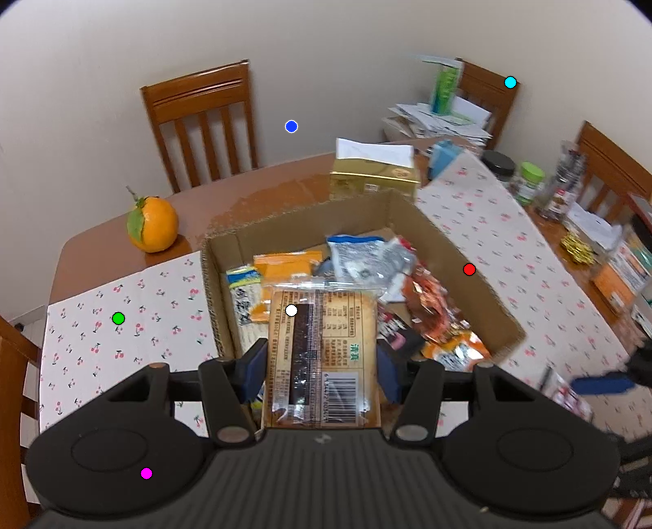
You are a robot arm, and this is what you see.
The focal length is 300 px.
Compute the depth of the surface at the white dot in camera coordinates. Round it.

The camera is separated from the surface at the white dot by 15 centimetres.

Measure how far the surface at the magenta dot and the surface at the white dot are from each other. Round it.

The distance from the surface at the magenta dot to the surface at the white dot is 11 centimetres.

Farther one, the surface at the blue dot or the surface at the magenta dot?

From the camera's viewpoint, the farther of the surface at the blue dot and the surface at the magenta dot is the surface at the blue dot.

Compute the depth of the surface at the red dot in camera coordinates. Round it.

The surface at the red dot has a depth from the camera of 29 centimetres.

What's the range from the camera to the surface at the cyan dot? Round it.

The distance between the lens and the surface at the cyan dot is 89 centimetres.

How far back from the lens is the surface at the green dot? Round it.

The distance from the camera to the surface at the green dot is 33 centimetres.

